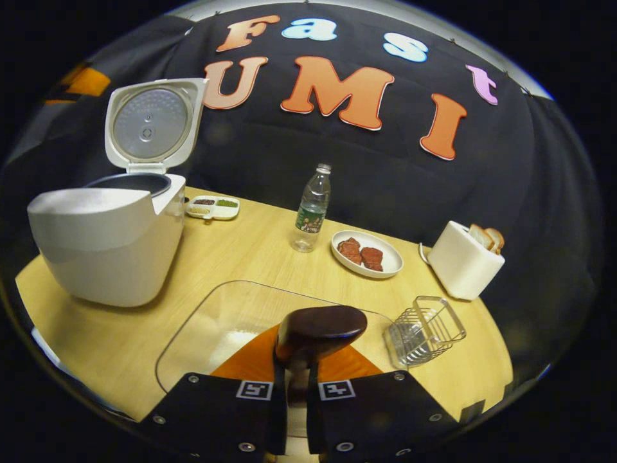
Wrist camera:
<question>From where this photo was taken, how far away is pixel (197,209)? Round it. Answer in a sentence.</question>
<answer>I'd estimate 52 cm.</answer>
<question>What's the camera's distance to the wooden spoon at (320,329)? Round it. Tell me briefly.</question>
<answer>Roughly 6 cm.</answer>
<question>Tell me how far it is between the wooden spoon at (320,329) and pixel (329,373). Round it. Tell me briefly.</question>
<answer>approx 4 cm</answer>
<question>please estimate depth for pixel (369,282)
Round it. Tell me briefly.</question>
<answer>Estimated at 41 cm.</answer>
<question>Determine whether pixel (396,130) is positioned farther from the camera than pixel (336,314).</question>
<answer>Yes.</answer>
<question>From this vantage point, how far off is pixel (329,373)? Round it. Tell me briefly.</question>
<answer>Approximately 7 cm.</answer>
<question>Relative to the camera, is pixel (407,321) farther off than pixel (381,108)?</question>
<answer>No.</answer>
